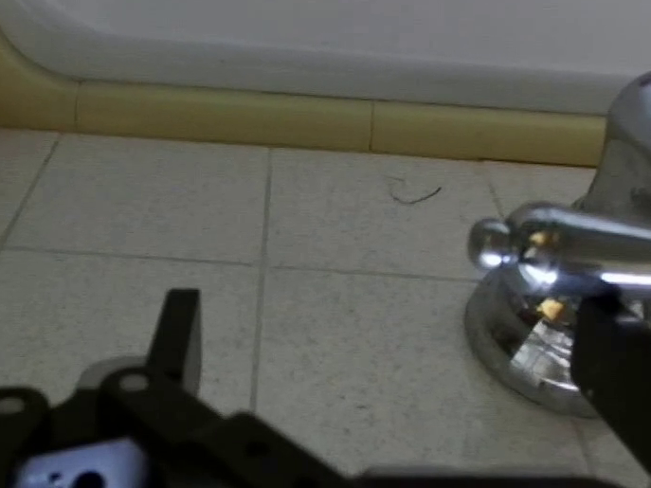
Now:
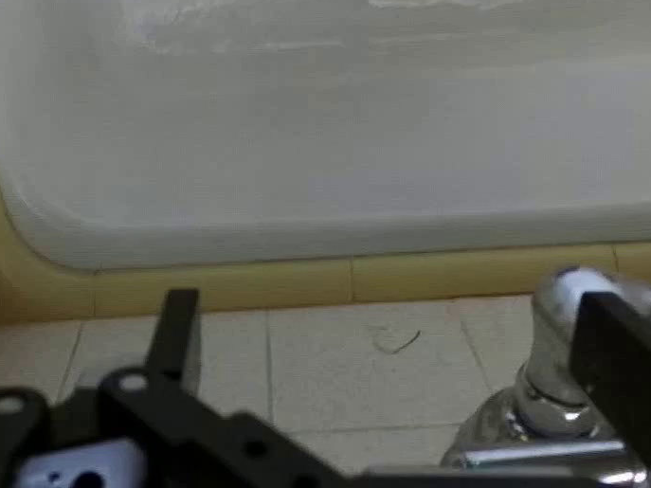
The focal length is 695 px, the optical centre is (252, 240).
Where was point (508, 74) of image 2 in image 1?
out of view
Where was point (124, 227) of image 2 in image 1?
[118, 33]
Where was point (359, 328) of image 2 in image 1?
[373, 176]
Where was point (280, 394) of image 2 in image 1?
[277, 228]
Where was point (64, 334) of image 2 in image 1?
[38, 144]
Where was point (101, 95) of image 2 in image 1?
out of view
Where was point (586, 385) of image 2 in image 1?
on the gripper
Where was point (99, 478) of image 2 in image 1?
on the gripper
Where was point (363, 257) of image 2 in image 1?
[386, 102]
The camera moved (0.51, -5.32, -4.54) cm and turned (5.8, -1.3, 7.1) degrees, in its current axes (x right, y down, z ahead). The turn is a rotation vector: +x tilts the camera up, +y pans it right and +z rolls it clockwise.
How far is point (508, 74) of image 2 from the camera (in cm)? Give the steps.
In image 1: out of view, so can't triangulate
Estimated depth: about 48.2 cm
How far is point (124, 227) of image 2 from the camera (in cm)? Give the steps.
In image 1: (118, 33)
Lens distortion: small
Corrected for the turn = (118, 33) rotated by (-5.8, 1.3, -7.1) degrees = (118, 125)
Shift in y = 125 - 227 = -102 px
Pixels from centre = 125 - 240 = -115 px
Depth = (focal length * move down - pixels from centre * move ahead) / shift = (695 * (-5.32) - (-115) * (-4.54)) / (-102) = (-3697.4 - 522.1) / (-102) = -4219.5 / (-102) = 41.4 cm
